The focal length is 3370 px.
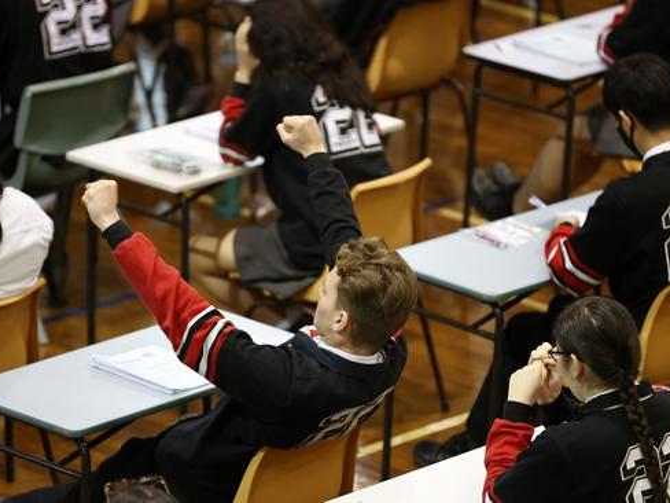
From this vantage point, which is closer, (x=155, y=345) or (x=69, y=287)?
(x=155, y=345)

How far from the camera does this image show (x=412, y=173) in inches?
391

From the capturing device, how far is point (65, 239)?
39.9 ft

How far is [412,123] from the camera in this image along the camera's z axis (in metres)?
15.6

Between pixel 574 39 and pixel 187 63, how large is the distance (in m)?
3.45

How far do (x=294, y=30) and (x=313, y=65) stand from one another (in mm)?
124

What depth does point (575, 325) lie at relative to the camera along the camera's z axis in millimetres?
6526

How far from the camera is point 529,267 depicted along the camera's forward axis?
9.15m

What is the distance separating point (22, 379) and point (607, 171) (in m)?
6.95

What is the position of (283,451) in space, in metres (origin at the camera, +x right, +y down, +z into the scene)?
(-0.11, 0.42, 7.01)

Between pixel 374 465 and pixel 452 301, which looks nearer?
pixel 374 465

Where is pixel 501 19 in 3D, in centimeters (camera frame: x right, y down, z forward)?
(91, -126, 1831)

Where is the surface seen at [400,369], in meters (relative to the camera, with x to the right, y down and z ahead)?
(0.14, 0.25, 7.23)

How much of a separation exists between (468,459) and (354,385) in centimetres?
38

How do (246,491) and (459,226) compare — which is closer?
(246,491)

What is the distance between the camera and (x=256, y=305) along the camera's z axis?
1066cm

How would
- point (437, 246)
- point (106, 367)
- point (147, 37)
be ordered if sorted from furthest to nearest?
1. point (147, 37)
2. point (437, 246)
3. point (106, 367)

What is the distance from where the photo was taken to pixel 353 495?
6.80m

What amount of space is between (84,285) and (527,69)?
1.80 m

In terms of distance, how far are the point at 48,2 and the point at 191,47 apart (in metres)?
5.98

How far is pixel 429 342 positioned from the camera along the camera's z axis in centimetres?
1053

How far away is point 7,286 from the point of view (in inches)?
344

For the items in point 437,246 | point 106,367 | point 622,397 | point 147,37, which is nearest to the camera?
point 622,397
